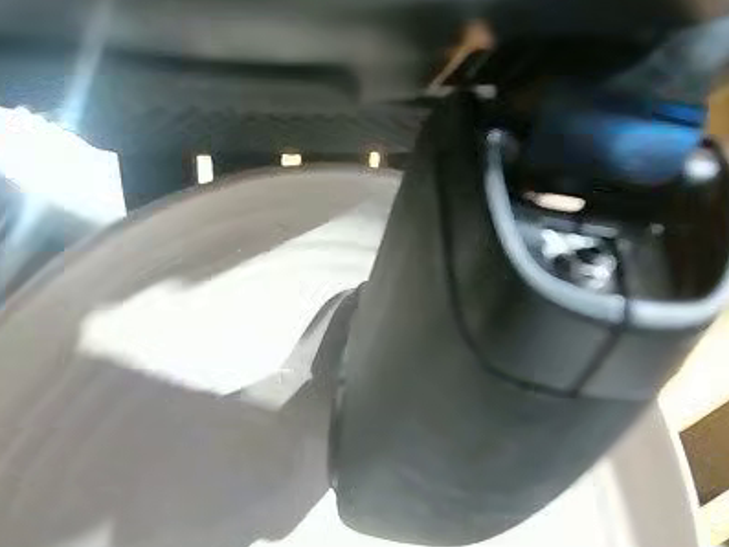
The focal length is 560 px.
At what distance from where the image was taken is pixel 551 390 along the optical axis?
0.047 meters

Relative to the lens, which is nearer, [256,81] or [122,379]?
[256,81]

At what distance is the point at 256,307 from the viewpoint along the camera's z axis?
11.4cm

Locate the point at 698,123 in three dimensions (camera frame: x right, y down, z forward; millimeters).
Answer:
(29, -13, 52)

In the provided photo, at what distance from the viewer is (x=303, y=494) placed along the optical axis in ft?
0.391

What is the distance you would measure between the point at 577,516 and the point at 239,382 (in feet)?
0.285

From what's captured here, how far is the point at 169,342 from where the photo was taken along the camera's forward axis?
0.109 m

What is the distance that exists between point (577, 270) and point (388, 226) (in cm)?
2.6

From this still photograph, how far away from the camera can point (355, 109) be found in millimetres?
68

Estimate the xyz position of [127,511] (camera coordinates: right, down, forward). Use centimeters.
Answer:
(-4.8, 4.8, 10.7)

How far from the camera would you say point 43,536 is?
0.100 m

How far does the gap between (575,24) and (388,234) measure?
0.028 metres

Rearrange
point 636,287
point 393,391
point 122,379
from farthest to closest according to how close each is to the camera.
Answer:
point 122,379
point 393,391
point 636,287

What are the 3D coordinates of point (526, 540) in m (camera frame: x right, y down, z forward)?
(0.041, 0.069, 0.143)

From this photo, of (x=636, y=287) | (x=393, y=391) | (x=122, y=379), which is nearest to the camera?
(x=636, y=287)

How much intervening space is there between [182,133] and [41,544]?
8.3 cm

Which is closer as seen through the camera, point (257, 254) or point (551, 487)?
point (551, 487)

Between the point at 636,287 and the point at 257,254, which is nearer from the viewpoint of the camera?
the point at 636,287

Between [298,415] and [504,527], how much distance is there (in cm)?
5.5

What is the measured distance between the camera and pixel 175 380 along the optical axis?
0.113 m

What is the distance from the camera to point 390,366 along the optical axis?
0.219ft

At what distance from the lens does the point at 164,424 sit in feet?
0.370

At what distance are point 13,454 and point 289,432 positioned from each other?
5.2 centimetres
